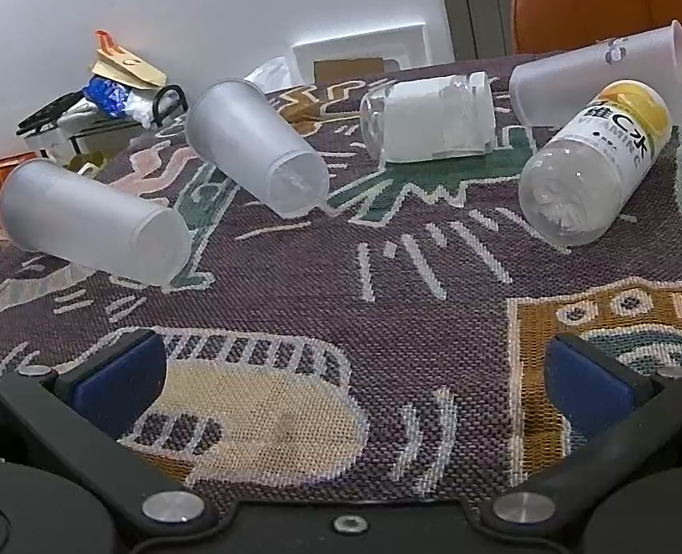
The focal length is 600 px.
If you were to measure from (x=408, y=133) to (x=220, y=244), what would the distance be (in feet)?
0.54

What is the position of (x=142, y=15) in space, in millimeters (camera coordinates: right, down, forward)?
(-720, -914, 1905)

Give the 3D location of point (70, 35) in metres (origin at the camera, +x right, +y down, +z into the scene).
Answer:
(-1.054, -0.899, 2.001)

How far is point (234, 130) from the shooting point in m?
0.47

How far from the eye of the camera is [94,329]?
1.251ft

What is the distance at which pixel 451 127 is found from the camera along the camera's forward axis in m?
0.43

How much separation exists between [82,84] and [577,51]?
2166mm

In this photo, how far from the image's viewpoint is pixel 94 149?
212.5 cm

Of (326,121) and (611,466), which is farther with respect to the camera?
(326,121)

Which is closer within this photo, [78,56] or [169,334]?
[169,334]

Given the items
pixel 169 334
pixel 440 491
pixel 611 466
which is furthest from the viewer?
pixel 169 334

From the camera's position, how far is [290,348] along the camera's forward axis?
0.32 m

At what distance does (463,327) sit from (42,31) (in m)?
2.33

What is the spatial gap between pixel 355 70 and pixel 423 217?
5.090 feet

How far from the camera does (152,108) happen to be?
1.88m

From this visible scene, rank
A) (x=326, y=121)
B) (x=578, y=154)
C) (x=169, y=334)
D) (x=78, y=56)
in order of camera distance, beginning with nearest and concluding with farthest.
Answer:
(x=578, y=154)
(x=169, y=334)
(x=326, y=121)
(x=78, y=56)

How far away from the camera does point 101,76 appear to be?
1.94 m

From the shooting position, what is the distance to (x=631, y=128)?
31.9 centimetres

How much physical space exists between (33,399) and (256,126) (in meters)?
0.40

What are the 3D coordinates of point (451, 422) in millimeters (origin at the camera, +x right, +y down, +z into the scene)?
(48, 64, 254)

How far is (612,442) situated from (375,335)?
0.807ft

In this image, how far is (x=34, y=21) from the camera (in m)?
2.00

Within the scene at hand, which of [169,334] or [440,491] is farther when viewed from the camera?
[169,334]
